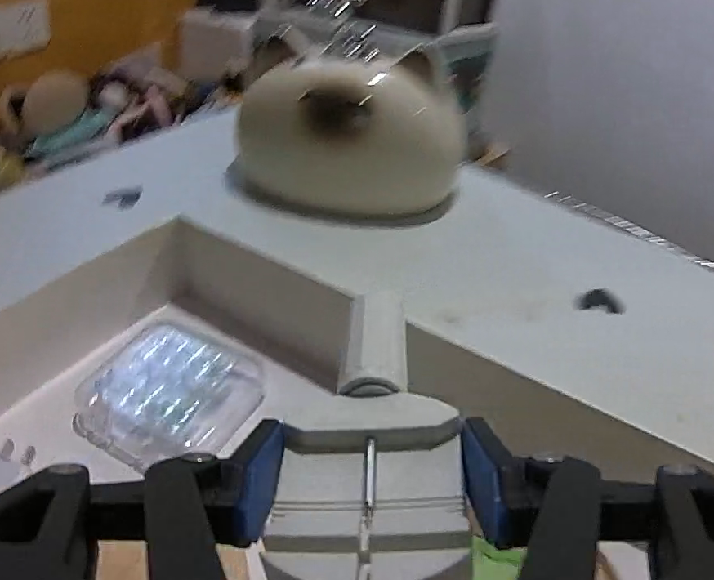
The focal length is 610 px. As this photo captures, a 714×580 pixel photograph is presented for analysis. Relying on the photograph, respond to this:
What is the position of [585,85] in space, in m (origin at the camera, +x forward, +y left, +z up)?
(1.001, -0.410, 0.369)

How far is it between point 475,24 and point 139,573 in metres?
1.026

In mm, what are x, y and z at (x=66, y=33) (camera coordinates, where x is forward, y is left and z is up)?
(961, 540, 470)

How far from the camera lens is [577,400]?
231mm

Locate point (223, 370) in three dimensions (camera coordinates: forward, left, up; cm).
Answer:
(30.0, 6.7, -4.0)

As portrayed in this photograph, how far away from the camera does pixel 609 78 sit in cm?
96.4

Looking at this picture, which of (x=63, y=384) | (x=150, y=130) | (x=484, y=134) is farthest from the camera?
(x=484, y=134)

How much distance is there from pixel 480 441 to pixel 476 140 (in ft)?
3.666

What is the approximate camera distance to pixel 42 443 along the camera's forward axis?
253mm

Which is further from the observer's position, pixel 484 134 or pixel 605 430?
pixel 484 134

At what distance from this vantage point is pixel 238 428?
0.896 feet

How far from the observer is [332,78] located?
40.1 cm

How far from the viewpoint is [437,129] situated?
416 mm

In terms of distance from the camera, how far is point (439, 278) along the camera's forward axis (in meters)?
0.388

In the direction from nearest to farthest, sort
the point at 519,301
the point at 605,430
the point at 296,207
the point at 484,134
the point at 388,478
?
the point at 388,478 < the point at 605,430 < the point at 519,301 < the point at 296,207 < the point at 484,134

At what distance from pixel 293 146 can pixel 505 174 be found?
849 mm

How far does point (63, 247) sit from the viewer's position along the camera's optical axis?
386 mm

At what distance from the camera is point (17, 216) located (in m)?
0.419

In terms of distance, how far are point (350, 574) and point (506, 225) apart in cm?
37.7

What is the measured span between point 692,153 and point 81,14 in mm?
1128

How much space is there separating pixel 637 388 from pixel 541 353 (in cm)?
6.0

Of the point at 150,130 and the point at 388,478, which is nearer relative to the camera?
the point at 388,478

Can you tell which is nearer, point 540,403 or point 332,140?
point 540,403
